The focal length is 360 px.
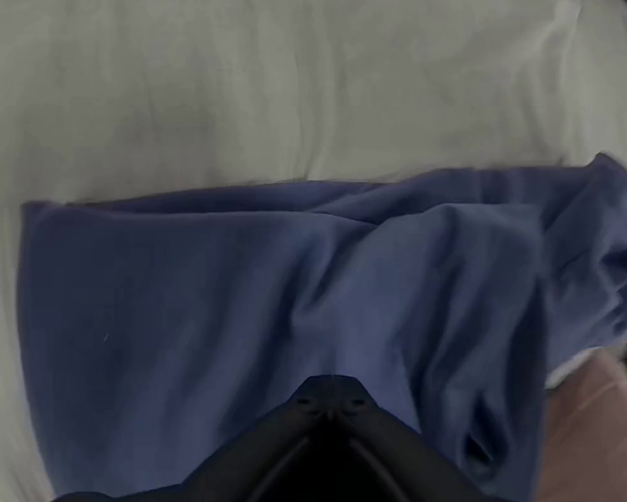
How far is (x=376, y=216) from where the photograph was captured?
18.4cm

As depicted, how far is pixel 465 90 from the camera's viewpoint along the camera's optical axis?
23.5 cm

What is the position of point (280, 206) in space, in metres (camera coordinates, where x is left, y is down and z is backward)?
(0.016, -0.021, -0.169)

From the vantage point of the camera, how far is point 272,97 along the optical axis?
0.593 ft

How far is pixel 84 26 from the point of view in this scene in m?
0.146

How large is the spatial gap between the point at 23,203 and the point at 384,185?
18.4 cm

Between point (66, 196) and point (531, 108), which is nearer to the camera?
point (66, 196)

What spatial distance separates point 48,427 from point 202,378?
3.04 inches

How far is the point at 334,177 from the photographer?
0.611 ft

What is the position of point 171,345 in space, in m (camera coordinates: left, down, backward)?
(0.060, 0.040, -0.142)

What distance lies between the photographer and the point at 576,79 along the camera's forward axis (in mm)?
308

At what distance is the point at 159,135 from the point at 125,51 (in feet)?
0.183

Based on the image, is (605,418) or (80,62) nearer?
(80,62)

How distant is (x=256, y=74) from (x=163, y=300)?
0.415ft

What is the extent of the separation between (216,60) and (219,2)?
1.78 inches

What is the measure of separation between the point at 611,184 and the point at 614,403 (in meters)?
0.213

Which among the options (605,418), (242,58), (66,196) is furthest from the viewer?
(605,418)

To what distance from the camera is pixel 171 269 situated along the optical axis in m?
0.145

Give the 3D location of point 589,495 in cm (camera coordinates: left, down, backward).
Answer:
(-23.4, 22.1, -20.2)

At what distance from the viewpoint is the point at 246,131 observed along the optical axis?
6.83 inches

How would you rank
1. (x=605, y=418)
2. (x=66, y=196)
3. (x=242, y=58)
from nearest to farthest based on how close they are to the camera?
(x=66, y=196) < (x=242, y=58) < (x=605, y=418)

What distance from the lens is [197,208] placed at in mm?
157

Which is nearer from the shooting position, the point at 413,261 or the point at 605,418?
the point at 413,261
